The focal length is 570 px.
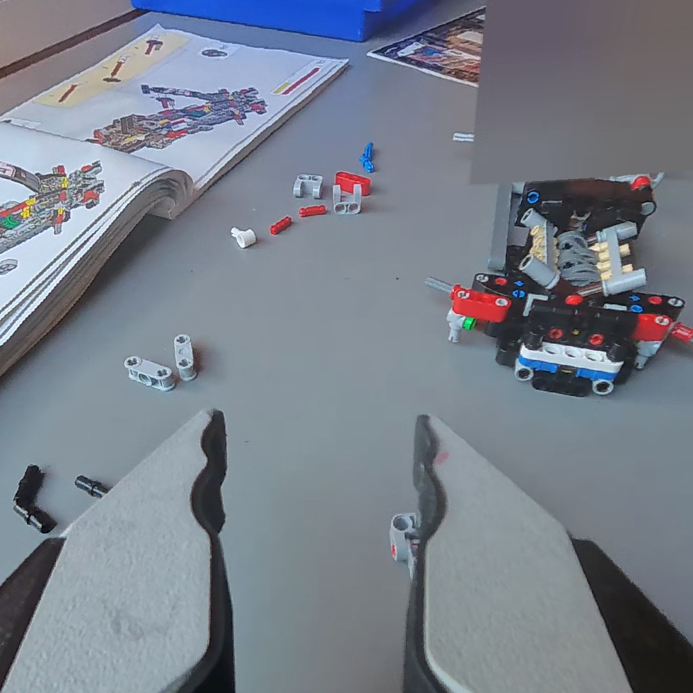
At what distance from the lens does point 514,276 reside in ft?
0.91

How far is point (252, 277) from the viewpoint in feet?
1.03

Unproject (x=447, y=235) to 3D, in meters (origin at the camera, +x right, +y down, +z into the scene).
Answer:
(0.056, -0.057, 0.346)

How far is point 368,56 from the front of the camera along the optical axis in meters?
0.57

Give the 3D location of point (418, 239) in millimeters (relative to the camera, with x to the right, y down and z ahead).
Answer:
(39, -55, 344)

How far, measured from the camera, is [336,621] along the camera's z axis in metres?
0.17

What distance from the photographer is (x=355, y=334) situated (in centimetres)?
28.0

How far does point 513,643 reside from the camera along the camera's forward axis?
0.226ft

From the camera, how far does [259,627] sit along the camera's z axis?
0.547ft

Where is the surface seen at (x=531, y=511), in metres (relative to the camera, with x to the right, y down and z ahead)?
(0.032, 0.029, 0.096)

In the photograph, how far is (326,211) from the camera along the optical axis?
36.4 centimetres

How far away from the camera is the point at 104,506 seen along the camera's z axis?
0.09 meters
